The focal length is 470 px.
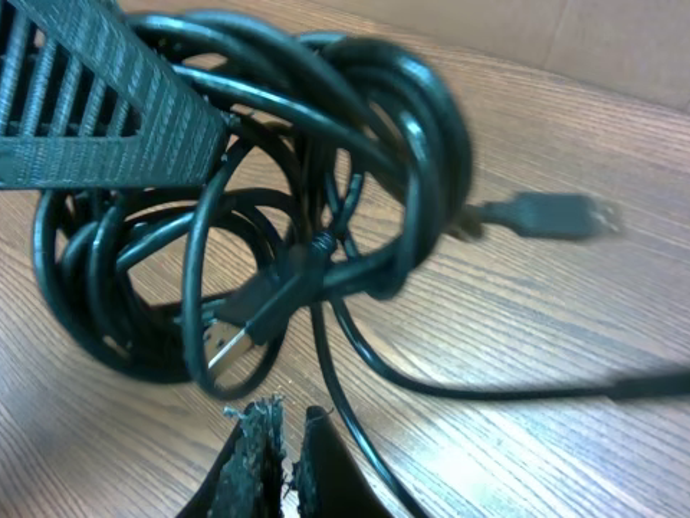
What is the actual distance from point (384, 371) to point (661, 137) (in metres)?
0.374

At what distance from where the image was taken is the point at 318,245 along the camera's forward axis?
113 mm

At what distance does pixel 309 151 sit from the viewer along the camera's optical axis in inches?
4.33

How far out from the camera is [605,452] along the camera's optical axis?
0.377m

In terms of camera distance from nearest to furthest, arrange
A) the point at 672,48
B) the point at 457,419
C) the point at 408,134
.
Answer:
the point at 408,134 < the point at 457,419 < the point at 672,48

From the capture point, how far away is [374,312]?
451 millimetres

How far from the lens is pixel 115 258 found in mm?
97

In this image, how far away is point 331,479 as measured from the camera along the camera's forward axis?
63 millimetres

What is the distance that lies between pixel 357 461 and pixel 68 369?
311mm

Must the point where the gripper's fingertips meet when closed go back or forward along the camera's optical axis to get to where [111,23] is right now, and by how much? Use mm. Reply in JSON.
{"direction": "back", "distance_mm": 18}

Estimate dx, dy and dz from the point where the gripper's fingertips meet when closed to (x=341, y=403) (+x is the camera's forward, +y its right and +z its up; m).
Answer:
(0.319, 0.006, -0.093)

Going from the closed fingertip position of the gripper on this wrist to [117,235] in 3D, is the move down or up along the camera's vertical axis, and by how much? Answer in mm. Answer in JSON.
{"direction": "up", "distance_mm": 39}

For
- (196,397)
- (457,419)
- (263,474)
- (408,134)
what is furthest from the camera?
(196,397)

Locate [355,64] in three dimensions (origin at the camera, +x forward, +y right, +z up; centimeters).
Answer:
(9.6, 0.2, 4.0)

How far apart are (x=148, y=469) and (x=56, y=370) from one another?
0.156m

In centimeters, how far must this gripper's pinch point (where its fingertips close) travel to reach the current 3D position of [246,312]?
2.8

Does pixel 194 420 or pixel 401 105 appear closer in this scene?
pixel 401 105

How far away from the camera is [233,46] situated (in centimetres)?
9.0

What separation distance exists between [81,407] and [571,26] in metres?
0.642

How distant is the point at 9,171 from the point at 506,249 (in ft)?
1.459

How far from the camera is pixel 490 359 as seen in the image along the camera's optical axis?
0.419 m

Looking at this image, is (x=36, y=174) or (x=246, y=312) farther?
(x=246, y=312)

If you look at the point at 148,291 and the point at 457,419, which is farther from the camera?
the point at 148,291

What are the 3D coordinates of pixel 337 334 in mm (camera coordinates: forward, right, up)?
(445, -9, -72)

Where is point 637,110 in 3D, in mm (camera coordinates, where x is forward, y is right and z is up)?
(526, 309, 159)

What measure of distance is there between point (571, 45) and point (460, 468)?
0.455 meters

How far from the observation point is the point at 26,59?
77mm
